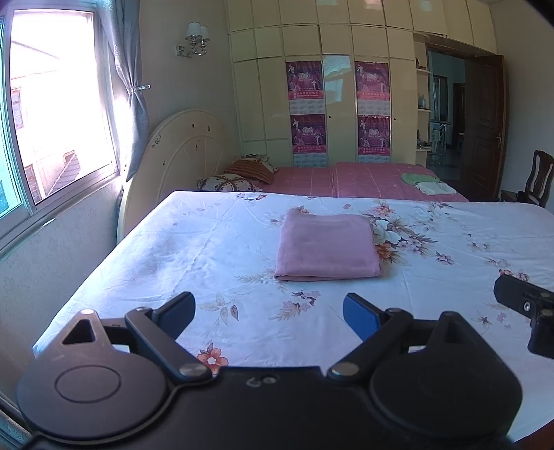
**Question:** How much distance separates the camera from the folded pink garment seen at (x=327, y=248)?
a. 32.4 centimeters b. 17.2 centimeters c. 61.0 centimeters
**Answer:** c

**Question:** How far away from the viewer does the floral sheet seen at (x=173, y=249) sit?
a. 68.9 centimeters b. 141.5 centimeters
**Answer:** a

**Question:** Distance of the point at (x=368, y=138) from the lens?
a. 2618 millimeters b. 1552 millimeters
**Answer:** a

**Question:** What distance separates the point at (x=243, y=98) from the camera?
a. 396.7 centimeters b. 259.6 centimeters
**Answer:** b

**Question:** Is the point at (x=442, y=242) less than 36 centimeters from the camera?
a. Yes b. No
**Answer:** b

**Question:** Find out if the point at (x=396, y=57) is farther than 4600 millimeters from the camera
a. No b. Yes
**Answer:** a

